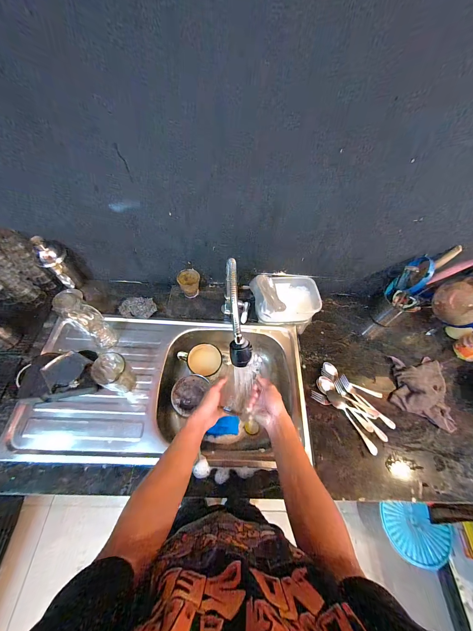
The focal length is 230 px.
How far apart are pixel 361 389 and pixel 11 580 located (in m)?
1.621

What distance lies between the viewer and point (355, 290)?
32.17 inches

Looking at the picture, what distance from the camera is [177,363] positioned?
75.7 cm

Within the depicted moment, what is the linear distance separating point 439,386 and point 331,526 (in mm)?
568

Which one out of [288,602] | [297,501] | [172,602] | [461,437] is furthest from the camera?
[461,437]

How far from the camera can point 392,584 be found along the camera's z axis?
3.671ft

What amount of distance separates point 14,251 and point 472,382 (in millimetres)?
1420

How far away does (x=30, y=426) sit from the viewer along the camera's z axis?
0.581 metres

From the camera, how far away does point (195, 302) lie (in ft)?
2.686

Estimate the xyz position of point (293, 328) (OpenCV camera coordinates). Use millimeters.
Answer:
(186, 42, 760)

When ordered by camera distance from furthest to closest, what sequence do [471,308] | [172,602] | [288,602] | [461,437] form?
[461,437] → [471,308] → [288,602] → [172,602]

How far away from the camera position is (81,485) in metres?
0.529

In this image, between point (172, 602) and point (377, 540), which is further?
point (377, 540)

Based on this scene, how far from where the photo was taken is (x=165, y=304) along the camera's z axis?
0.797 meters

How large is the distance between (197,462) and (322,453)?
0.313 metres

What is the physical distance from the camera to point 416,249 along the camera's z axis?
69.3 centimetres

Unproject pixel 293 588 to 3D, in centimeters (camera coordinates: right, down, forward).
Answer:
(6.6, 31.7, 27.0)

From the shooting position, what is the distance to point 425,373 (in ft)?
2.300

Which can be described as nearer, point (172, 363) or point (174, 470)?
point (174, 470)

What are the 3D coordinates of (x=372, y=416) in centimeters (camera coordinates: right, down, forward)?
(37.1, 27.4, 63.3)

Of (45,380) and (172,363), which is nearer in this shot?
(45,380)

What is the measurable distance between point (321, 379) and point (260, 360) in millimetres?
216

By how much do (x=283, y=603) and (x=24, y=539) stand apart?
1.477 m
